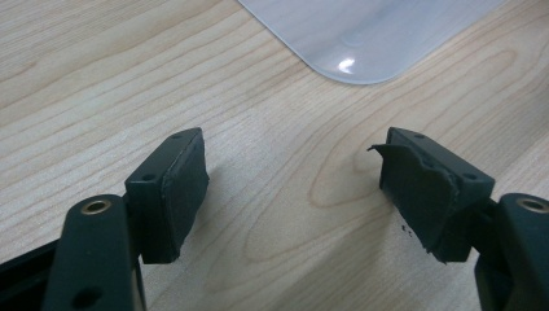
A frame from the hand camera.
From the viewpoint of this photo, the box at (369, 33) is 0.142 m away.
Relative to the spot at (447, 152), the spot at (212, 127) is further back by 0.041 m.
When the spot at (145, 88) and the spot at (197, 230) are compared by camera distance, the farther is the spot at (145, 88).
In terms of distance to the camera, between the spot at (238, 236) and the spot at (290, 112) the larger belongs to the spot at (290, 112).
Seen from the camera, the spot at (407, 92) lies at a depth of 0.128 m.
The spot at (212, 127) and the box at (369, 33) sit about 0.093 m from each other.
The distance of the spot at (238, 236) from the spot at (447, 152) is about 0.071 m.
